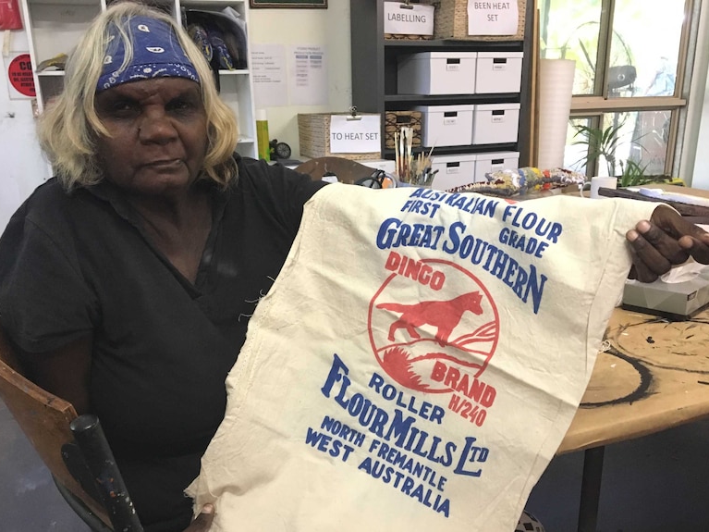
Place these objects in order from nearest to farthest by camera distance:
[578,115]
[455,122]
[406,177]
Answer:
[406,177] < [455,122] < [578,115]

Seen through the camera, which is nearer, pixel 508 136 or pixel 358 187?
pixel 358 187

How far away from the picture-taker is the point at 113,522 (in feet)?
2.31

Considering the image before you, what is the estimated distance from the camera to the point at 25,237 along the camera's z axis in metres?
0.87

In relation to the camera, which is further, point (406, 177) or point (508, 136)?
point (508, 136)

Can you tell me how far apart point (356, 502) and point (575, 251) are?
0.46m

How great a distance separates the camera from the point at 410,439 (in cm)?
81

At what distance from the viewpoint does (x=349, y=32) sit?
10.2 ft

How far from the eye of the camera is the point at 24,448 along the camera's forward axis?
210 centimetres

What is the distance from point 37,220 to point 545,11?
3.48m

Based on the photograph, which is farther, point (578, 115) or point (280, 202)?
point (578, 115)

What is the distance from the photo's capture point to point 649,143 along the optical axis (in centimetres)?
418

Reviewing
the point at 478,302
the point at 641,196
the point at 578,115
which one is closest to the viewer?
the point at 478,302

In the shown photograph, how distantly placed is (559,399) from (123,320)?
2.15 feet

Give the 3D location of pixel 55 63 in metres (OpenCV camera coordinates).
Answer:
(-1.25, -0.85, 2.41)

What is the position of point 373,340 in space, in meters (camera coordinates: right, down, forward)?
(0.03, 0.11, 0.86)

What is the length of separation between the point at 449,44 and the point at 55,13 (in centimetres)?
186

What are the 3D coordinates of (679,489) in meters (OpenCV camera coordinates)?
(1.03, 0.71, 1.80)

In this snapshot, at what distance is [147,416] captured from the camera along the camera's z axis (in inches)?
35.8

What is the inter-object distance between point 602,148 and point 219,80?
2429mm

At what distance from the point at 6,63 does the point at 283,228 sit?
7.48 ft

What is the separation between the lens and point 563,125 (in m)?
3.25

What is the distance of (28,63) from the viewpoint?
8.72ft
